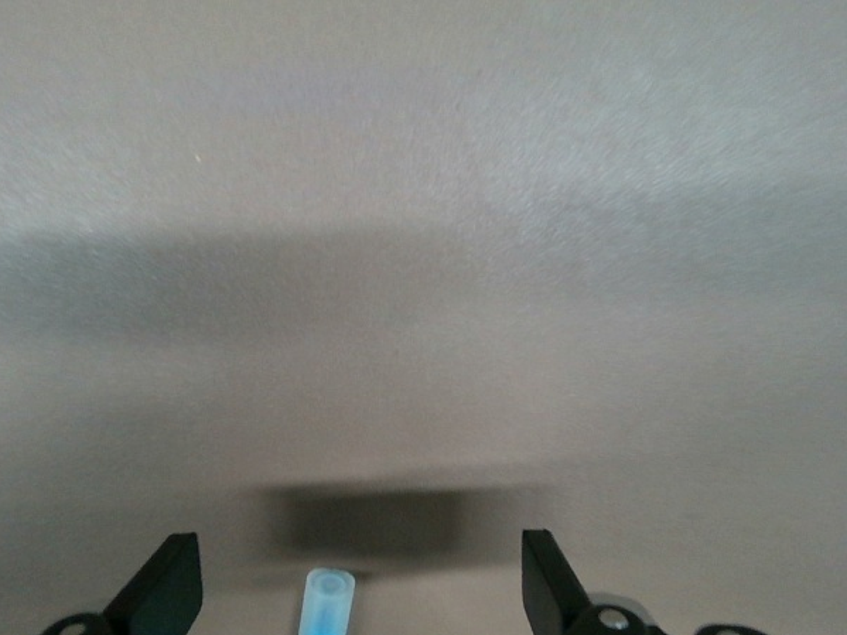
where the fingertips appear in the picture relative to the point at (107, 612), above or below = above
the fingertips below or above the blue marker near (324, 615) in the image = above
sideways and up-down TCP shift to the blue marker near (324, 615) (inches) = left: 0, then down: 1
